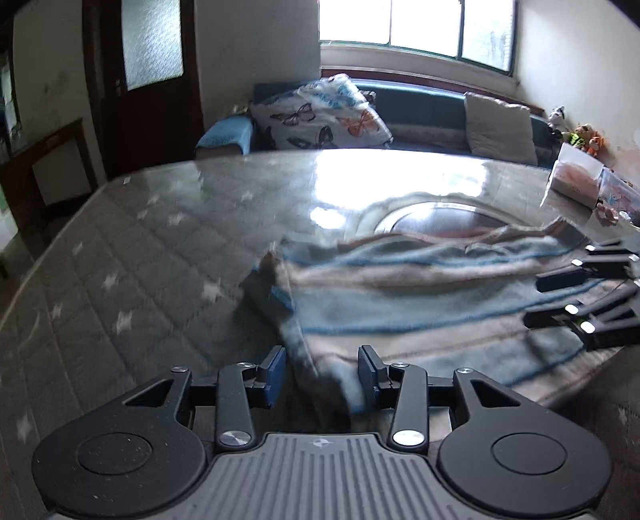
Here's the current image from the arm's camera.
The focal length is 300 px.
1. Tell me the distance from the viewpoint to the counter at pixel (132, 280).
Maybe 257 mm.
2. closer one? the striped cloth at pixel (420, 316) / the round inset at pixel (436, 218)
Pretty sure it's the striped cloth.
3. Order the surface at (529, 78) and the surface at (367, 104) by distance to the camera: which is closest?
The surface at (367, 104).
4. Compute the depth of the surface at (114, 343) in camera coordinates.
201 mm or so.
